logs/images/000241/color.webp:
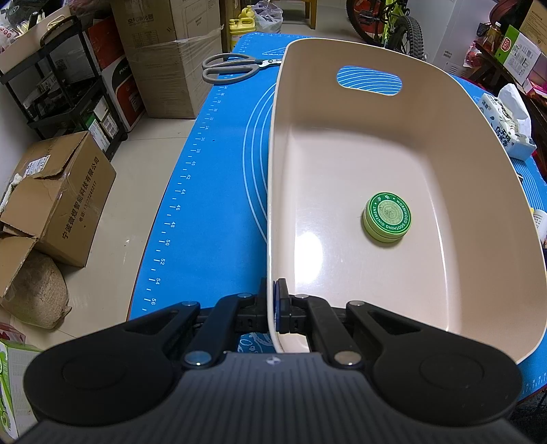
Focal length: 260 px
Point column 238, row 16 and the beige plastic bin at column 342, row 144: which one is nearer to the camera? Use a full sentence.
Looking at point column 238, row 16 and the beige plastic bin at column 342, row 144, the camera sits closer to the beige plastic bin at column 342, row 144.
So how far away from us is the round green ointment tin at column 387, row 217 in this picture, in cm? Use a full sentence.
From the viewpoint of this photo, the round green ointment tin at column 387, row 217 is 23.0 centimeters away.
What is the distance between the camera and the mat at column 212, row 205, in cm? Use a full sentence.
From the lens, the mat at column 212, row 205 is about 25.6 centimeters away.
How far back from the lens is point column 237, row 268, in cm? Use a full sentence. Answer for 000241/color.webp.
Seen from the camera, point column 237, row 268 lies at a depth of 22.6 centimeters.
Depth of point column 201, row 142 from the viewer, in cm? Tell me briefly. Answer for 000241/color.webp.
Point column 201, row 142 sits 29.7 centimeters from the camera.
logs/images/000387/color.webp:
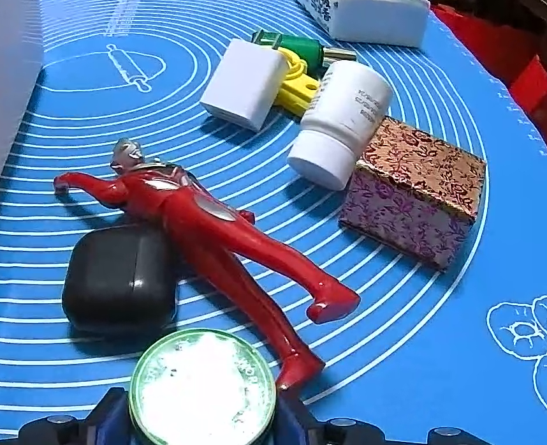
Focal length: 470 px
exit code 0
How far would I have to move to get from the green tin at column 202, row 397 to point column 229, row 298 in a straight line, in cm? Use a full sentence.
The segment joining the green tin at column 202, row 397 and point column 229, row 298 has a length of 5.2 centimeters.
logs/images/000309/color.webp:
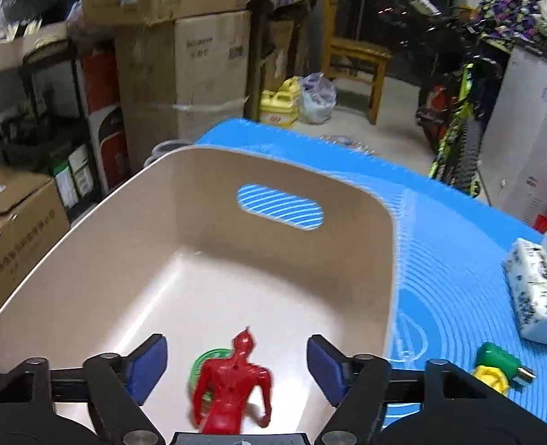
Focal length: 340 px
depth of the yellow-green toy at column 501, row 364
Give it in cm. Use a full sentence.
The yellow-green toy at column 501, row 364 sits 26.1 centimeters from the camera.
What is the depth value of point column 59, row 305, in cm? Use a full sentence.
The estimated depth of point column 59, row 305 from the camera is 19.5 centimeters.
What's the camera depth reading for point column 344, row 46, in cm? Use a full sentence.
From the viewpoint of this photo, point column 344, row 46 is 173.3 centimeters away.
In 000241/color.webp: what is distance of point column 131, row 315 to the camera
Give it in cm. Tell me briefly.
The depth of point column 131, row 315 is 20.0 centimeters.
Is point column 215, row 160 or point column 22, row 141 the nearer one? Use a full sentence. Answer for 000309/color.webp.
Between point column 215, row 160 and point column 22, row 141, the one closer to the camera is point column 215, row 160.
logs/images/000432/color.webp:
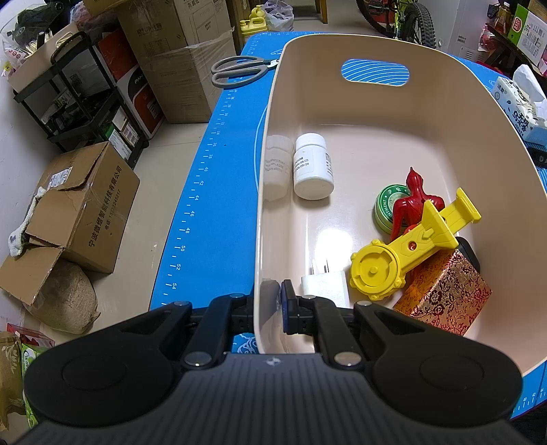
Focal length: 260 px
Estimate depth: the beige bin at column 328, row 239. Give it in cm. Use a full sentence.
Measured from the camera, the beige bin at column 328, row 239 is 23.5 centimeters away.
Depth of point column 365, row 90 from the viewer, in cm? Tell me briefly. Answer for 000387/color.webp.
Point column 365, row 90 is at a depth of 23.1 centimeters.
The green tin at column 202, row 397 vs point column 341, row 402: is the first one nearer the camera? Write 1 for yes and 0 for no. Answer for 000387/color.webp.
1
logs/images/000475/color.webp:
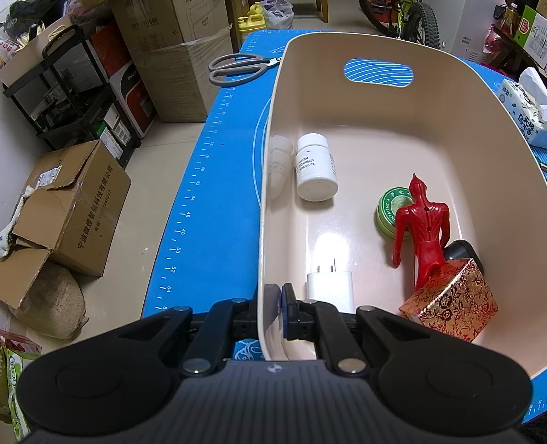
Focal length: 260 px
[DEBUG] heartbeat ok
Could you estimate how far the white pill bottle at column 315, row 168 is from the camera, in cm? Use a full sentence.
The distance from the camera to the white pill bottle at column 315, row 168 is 23.1 centimeters.
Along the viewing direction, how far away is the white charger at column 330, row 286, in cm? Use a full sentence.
Measured from the camera, the white charger at column 330, row 286 is 19.2 centimeters away.
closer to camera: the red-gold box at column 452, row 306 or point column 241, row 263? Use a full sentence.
Between the red-gold box at column 452, row 306 and point column 241, row 263, the one that comes first in depth is the red-gold box at column 452, row 306.
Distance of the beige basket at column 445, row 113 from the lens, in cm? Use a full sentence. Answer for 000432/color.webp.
The distance between the lens and the beige basket at column 445, row 113 is 23.5 centimeters.
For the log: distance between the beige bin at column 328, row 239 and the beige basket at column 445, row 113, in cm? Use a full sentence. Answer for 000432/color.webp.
The distance from the beige bin at column 328, row 239 to the beige basket at column 445, row 113 is 21.2 centimeters.
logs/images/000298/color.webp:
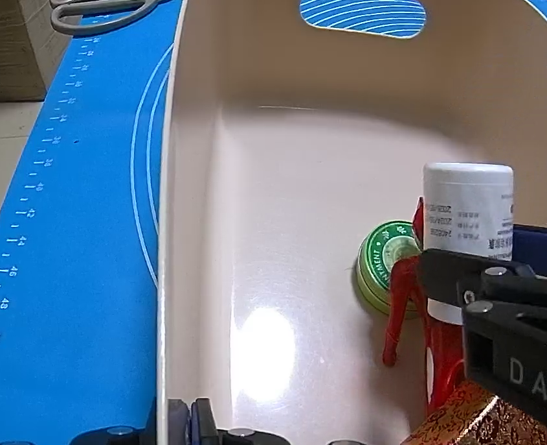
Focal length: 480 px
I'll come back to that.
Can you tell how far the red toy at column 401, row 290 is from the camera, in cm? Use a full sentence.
The camera is separated from the red toy at column 401, row 290 by 22.0 centimeters.
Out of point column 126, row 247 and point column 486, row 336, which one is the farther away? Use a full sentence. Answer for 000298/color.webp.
Of point column 126, row 247 and point column 486, row 336, the one sitting further away is point column 126, row 247.
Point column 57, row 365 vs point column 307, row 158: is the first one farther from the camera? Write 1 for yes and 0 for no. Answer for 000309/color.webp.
0
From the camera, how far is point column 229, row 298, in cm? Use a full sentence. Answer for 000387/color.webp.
Looking through the camera, point column 229, row 298 is about 19.1 centimeters away.
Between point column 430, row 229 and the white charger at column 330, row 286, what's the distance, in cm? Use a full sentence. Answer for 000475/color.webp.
The distance from point column 430, row 229 to the white charger at column 330, row 286 is 9.6 centimeters.
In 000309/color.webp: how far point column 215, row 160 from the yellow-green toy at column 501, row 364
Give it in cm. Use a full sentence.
The straight-line distance between point column 215, row 160 and the yellow-green toy at column 501, row 364 is 34.6 centimeters.
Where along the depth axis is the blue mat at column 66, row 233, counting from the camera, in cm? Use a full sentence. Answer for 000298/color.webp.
Relative to the camera, the blue mat at column 66, row 233 sits at a depth of 25.6 centimeters.
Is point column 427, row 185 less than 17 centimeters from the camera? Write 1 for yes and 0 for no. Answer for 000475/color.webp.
0
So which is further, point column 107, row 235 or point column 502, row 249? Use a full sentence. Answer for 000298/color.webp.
Of point column 107, row 235 and point column 502, row 249, the more distant from the viewpoint is point column 107, row 235.
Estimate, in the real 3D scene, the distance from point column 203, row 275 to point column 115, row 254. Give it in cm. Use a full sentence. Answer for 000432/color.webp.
Measured point to point, point column 203, row 275 and point column 115, row 254 are 71.5 centimeters apart.
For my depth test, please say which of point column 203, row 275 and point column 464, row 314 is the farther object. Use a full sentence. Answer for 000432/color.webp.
Of point column 203, row 275 and point column 464, row 314, the one with the larger depth is point column 203, row 275.
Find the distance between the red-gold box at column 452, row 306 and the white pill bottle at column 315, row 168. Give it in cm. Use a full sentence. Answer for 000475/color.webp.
A straight line from the red-gold box at column 452, row 306 to the white pill bottle at column 315, row 168 would be 16.0 centimeters long.
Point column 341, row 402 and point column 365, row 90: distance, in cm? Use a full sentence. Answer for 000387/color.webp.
As the crow flies, point column 341, row 402 to point column 365, row 90 is 14.8 centimeters.
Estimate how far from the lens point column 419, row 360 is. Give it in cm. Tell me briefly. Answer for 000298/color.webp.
The depth at point column 419, row 360 is 23.4 centimeters.
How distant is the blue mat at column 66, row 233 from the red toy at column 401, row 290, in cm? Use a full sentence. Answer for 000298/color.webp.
In the real scene, the red toy at column 401, row 290 and the blue mat at column 66, row 233 are separated by 18.2 centimeters, point to point.
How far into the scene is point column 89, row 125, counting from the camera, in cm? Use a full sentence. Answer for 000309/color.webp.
From the look of it, point column 89, row 125 is 96.0 centimeters from the camera.
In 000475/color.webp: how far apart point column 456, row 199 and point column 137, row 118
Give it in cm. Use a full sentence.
In the real scene, point column 456, row 199 and point column 137, row 118 are separated by 111.9 centimeters, point to point.
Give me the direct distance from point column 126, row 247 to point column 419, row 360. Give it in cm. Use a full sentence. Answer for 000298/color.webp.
Taking depth into account, point column 126, row 247 and point column 419, row 360 are 16.7 centimeters apart.
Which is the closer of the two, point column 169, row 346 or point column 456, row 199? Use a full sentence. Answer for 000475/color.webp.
Looking at point column 169, row 346 and point column 456, row 199, the camera sits closer to point column 169, row 346.
